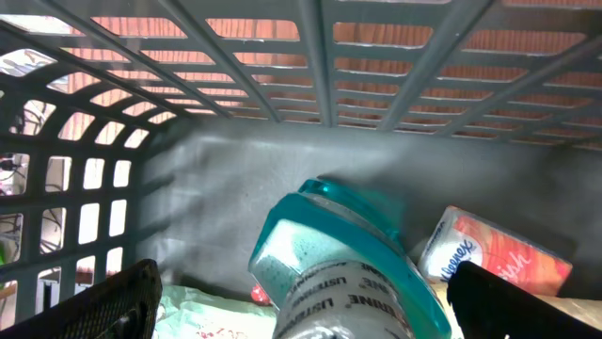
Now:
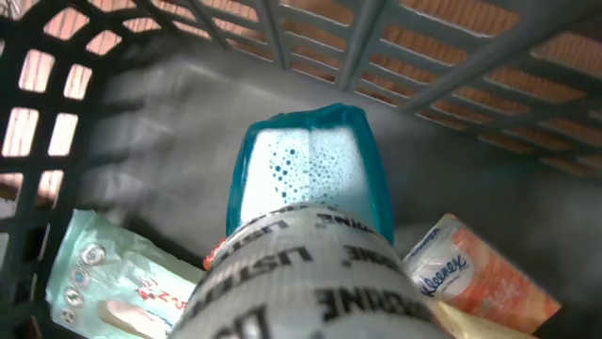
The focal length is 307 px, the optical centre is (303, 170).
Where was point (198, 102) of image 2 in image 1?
[216, 165]
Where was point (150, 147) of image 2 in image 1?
[185, 211]
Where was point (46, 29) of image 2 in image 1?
[97, 141]
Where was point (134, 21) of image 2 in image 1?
[156, 116]
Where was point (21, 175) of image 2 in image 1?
[93, 257]
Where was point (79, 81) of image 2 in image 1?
[123, 172]
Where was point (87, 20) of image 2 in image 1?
[123, 126]
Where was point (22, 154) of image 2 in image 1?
[92, 240]
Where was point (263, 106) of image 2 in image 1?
[269, 155]
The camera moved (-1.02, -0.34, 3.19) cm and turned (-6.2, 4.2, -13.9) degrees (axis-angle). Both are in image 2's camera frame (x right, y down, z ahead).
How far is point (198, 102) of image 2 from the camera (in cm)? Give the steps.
Match in image 1: (216, 165)
Lens distortion: small
Corrected for the turn = (216, 165) rotated by (6.2, -4.2, 13.9) degrees = (198, 107)
Parallax in y = 107 - 102 = 5 px, too small to triangulate
Estimated depth ≈ 19.3 cm
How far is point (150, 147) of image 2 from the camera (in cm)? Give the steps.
Match in image 1: (185, 211)
Lens distortion: small
Corrected for the turn = (185, 211) rotated by (6.2, -4.2, 13.9) degrees = (156, 146)
Parallax in x = 156 - 150 = 6 px, too small to triangulate
Estimated depth ≈ 19.9 cm
